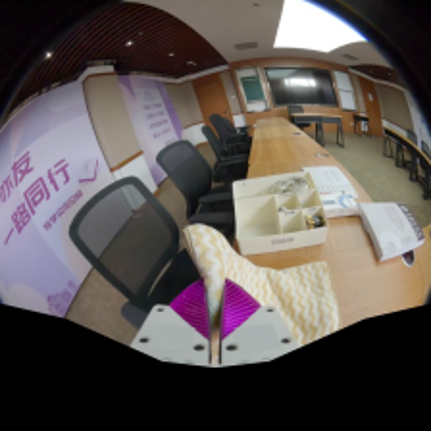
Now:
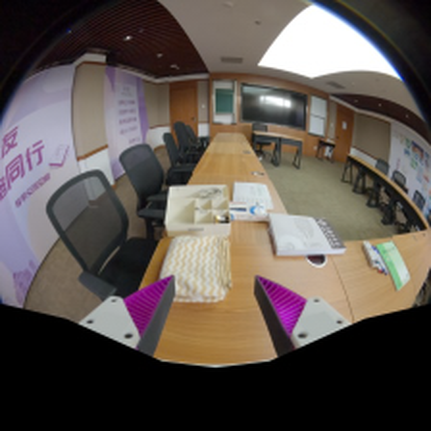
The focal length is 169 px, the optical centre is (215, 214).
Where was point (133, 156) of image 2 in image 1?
[173, 157]
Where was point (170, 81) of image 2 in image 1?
[191, 79]
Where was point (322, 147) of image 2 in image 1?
[358, 122]
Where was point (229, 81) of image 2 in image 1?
[252, 68]
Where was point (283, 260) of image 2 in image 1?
[384, 265]
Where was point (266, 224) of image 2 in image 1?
[358, 218]
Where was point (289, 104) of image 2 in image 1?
[314, 83]
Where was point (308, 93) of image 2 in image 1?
[329, 68]
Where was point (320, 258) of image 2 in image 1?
[410, 255]
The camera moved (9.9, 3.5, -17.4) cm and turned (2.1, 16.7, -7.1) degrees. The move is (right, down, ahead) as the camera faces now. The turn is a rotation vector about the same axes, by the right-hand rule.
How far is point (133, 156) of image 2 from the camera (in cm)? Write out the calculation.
Same point in image 1: (173, 157)
Lens distortion: too large to triangulate
Depth: about 118.3 cm
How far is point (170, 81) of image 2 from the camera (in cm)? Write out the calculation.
Same point in image 1: (191, 79)
Lens distortion: too large to triangulate
Depth: about 406.6 cm
